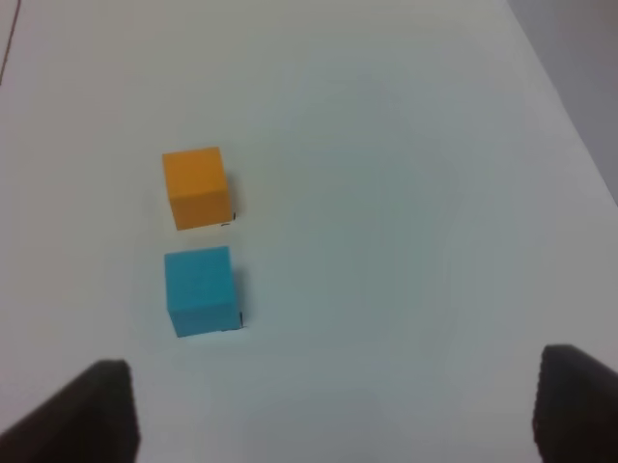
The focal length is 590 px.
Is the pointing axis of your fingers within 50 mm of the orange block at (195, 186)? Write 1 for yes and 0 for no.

0

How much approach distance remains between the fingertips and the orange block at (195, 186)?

About 28.6 cm

